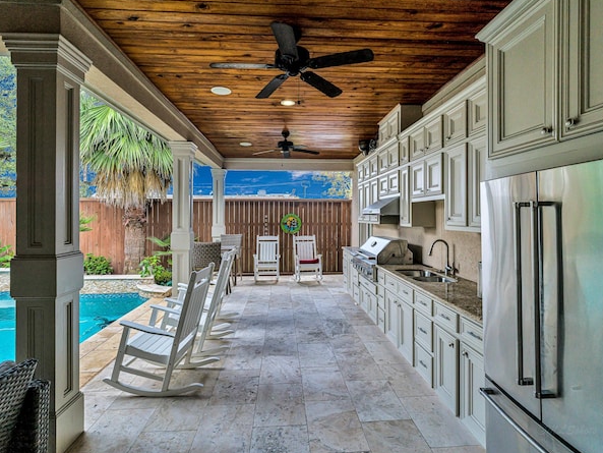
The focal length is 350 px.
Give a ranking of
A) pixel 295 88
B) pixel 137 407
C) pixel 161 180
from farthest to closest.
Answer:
pixel 161 180 → pixel 295 88 → pixel 137 407

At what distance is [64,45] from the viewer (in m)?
1.88

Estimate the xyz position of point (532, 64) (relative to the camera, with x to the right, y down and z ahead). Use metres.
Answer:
(1.00, -0.70, 1.49)

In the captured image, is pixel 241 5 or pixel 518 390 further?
pixel 241 5

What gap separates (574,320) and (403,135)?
2.94 m

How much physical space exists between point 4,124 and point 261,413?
11046 mm

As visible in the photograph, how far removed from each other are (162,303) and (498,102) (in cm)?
493

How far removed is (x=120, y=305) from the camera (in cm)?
599

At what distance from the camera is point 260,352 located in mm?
3421

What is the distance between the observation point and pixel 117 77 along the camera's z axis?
8.47 feet

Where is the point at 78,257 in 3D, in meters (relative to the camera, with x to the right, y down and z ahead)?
(-1.34, 0.18, 2.09)

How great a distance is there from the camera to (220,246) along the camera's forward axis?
224 inches

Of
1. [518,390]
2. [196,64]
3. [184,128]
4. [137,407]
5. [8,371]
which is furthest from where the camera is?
[184,128]

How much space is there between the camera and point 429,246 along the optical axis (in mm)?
3870

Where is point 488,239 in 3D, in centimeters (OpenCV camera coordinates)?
(92, 6, 170)

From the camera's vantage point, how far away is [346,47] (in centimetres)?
260

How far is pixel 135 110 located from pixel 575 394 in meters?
3.63

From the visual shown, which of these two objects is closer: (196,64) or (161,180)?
(196,64)

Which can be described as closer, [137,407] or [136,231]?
[137,407]

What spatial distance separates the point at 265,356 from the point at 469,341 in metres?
1.92

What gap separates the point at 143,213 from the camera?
7.23 m

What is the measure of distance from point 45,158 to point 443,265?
336 centimetres

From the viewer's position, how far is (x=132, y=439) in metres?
2.07
